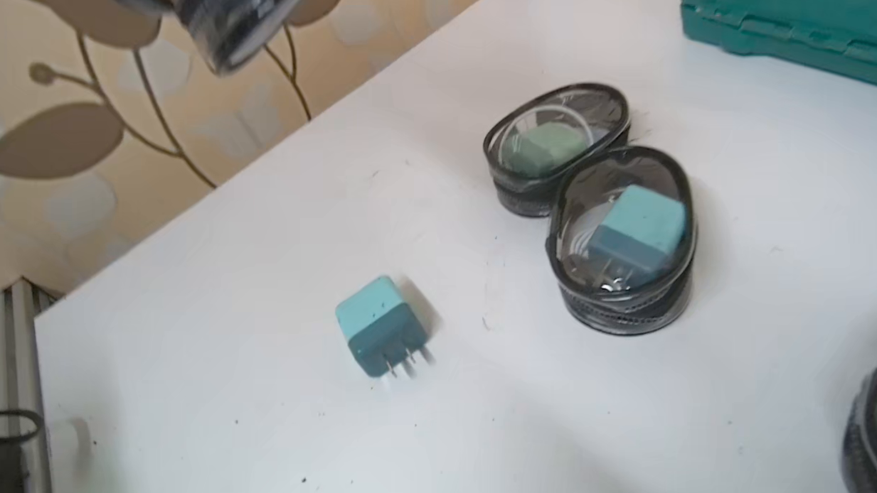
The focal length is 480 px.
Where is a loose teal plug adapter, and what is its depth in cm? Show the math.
Pixel: (378, 326)
Opposite edges: (355, 292), (403, 362)
Span in pixels = √((403 − 355)² + (362 − 292)²) = 85 px
True span ≈ 4.9 cm
Depth = focal length × true span ÷ span in pixels = 480 × 4.9 ÷ 85 = 27.7 cm
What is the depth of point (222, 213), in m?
0.457
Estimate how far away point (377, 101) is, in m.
0.502
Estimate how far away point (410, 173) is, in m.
0.404
